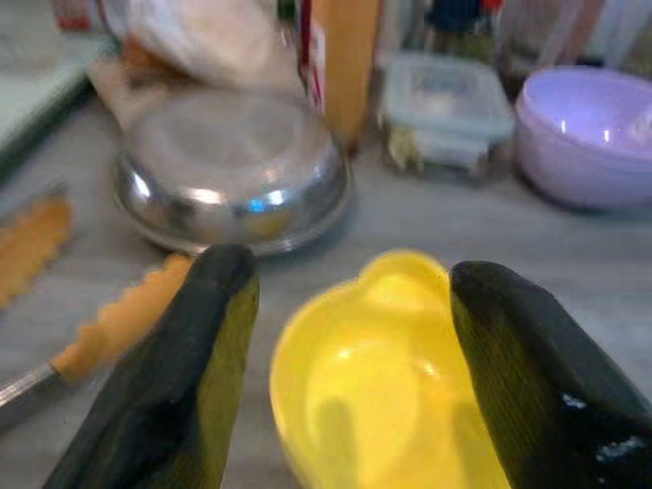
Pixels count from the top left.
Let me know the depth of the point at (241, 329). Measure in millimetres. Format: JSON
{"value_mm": 81}
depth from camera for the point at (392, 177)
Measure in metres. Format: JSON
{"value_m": 0.374}
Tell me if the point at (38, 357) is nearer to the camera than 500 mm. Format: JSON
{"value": true}
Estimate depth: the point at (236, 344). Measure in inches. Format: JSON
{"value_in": 3.0}
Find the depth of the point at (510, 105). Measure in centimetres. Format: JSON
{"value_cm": 36.7}
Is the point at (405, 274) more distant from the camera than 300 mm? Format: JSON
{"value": false}
